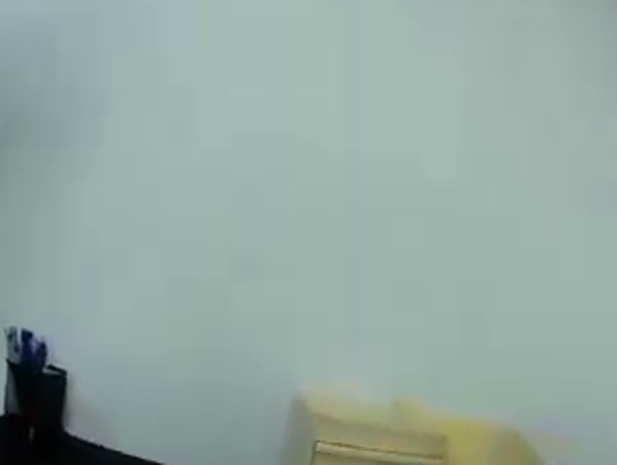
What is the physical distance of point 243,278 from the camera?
597 mm

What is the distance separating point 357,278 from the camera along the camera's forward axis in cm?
61.1

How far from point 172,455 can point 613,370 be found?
767 millimetres

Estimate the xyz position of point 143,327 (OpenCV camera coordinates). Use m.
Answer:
(-0.238, 0.119, 0.569)

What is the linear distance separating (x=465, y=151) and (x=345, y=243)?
26.0 centimetres

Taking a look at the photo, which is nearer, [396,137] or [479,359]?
[479,359]

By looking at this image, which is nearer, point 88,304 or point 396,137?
point 88,304

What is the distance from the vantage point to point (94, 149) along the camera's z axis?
62.5cm

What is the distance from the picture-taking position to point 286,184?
63.4 cm

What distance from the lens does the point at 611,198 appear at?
69.9 cm

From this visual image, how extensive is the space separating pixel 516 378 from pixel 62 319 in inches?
28.10

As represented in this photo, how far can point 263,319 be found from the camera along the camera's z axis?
1.922ft

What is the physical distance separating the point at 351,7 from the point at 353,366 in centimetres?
62.7

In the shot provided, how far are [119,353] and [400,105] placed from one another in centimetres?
57.2

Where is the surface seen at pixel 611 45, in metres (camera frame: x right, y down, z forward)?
(0.699, -0.516, 0.815)

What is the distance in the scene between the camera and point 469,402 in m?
0.582

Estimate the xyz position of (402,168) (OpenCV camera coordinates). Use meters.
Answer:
(0.142, -0.102, 0.659)

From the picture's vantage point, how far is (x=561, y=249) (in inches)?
25.89

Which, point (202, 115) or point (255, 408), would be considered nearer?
point (255, 408)

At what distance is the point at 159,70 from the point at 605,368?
0.944 m

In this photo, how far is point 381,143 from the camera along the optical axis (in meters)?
0.666
